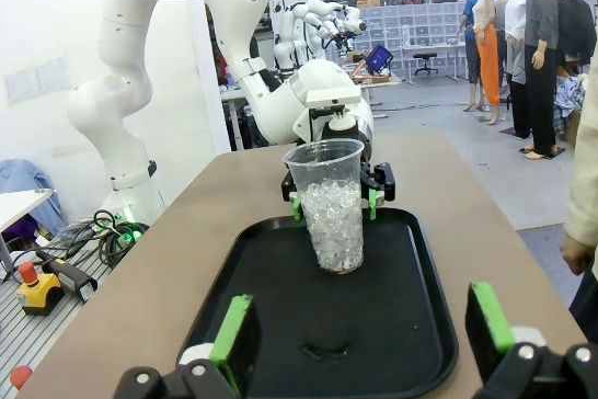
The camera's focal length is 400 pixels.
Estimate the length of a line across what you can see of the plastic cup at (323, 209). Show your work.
True span ≈ 14.9 cm
Opposite edges: (323, 140), (323, 269)
Span in pixels = 269 - 140 = 129 px
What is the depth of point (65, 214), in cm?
224.6
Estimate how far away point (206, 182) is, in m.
0.85
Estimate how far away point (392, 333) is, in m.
0.35
